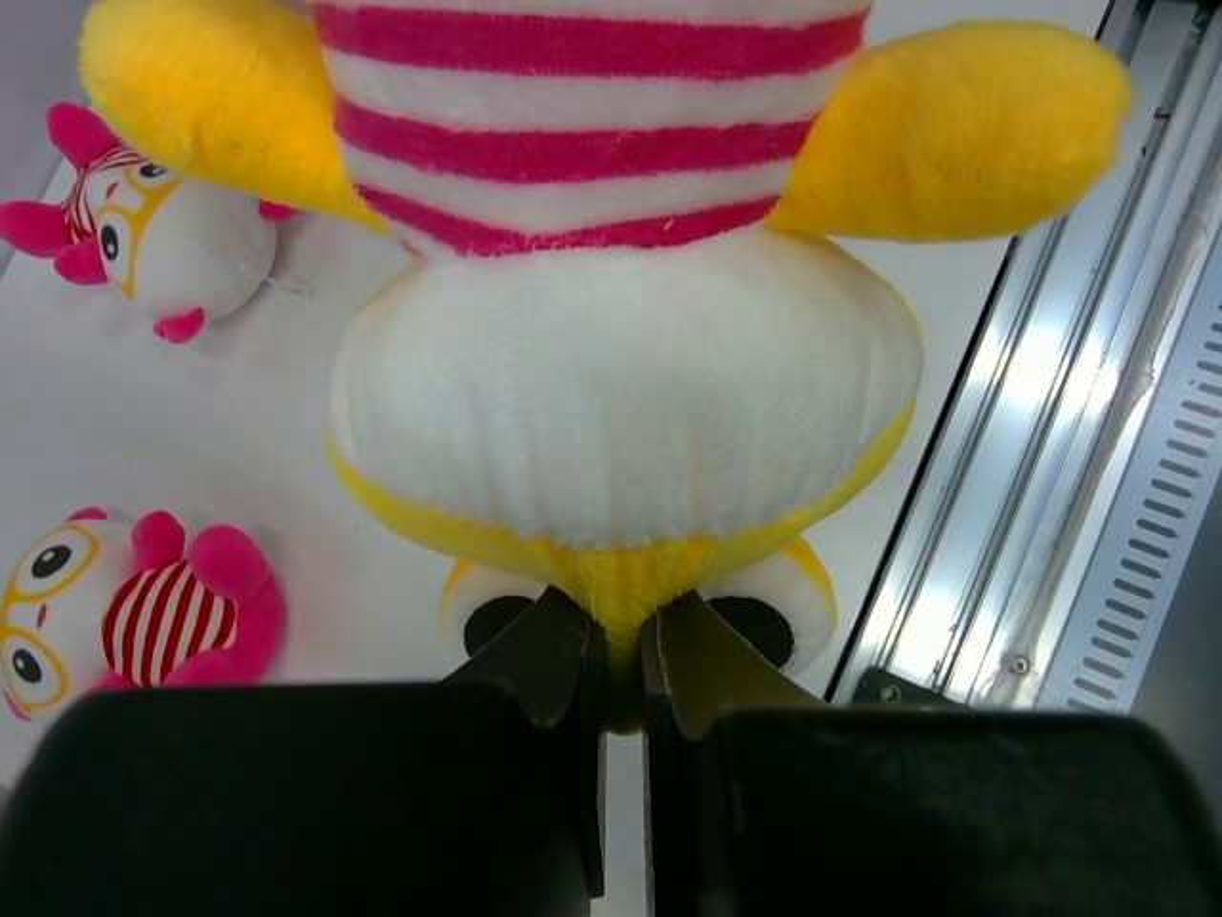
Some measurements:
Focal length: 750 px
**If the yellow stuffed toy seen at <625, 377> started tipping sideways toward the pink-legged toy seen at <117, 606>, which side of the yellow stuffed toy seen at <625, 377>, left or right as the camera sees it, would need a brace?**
Left.

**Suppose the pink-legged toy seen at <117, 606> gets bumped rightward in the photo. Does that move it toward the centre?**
Yes.

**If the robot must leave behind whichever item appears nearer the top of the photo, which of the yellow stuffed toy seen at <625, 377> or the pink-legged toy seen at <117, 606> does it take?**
The pink-legged toy.

